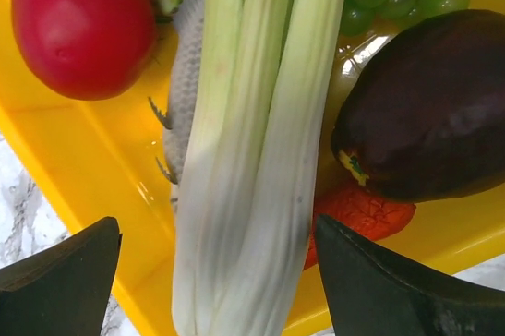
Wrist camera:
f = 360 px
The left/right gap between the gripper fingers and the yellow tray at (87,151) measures 0.085 m to the left.
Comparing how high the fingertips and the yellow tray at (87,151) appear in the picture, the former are lower.
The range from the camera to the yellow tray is 0.232 m.
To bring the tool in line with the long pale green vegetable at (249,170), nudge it right.
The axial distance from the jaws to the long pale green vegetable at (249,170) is 0.013 m.
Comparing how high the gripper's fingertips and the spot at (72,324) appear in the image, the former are higher.
